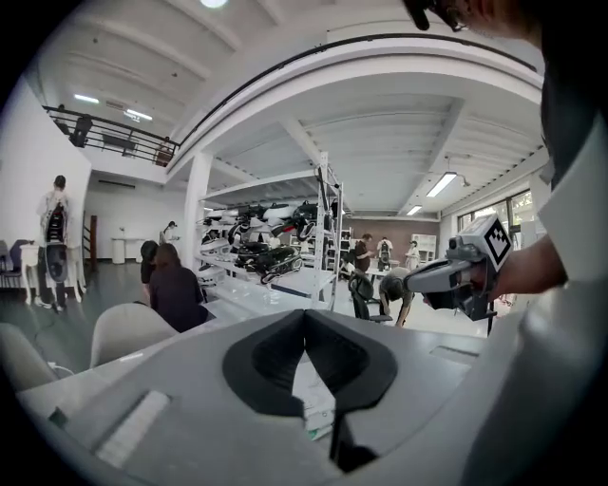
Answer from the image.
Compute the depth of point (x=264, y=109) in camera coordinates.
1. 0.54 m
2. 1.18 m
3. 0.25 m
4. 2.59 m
2
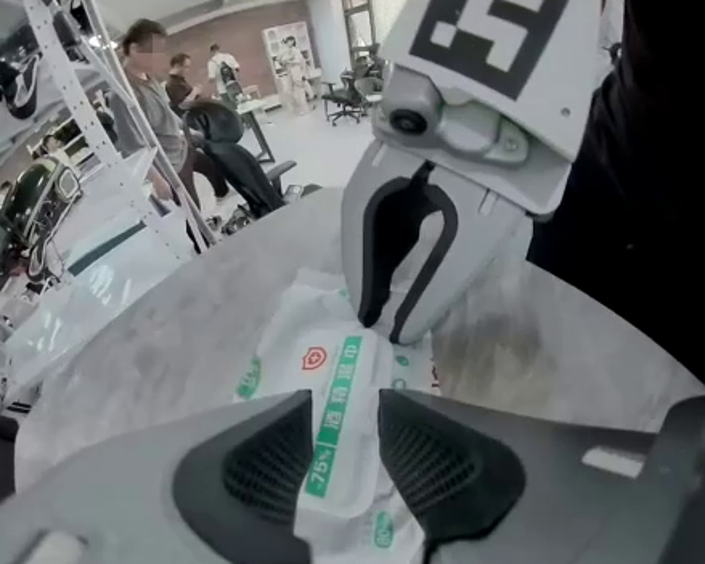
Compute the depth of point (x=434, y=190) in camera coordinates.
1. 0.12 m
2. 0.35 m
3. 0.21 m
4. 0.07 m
1
